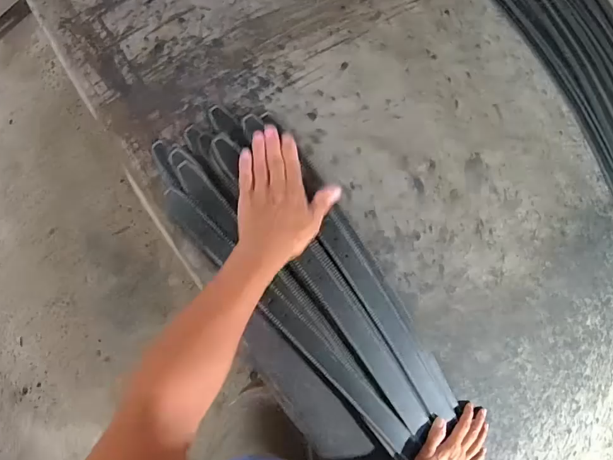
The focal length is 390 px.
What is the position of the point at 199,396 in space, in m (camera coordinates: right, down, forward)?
(-0.099, 0.158, 0.332)

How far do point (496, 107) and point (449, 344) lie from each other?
0.388 m

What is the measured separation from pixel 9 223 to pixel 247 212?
130.0cm

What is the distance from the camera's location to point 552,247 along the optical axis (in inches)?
22.85

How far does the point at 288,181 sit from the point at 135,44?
0.318 metres

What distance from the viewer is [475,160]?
1.850 ft

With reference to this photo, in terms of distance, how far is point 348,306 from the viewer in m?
0.508

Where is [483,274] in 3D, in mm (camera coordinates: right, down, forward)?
(280, 62, 560)

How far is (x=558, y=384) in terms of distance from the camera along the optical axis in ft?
1.910

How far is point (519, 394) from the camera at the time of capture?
1.859 feet

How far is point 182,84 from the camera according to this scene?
50.6 centimetres

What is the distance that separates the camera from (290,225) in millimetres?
466

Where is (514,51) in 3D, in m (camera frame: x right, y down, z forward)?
(0.385, -0.328, 0.575)

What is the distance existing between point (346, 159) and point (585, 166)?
0.488m

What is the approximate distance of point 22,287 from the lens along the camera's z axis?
118.9cm

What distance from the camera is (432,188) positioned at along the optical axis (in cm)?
55.7

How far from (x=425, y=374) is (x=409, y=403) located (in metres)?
0.049
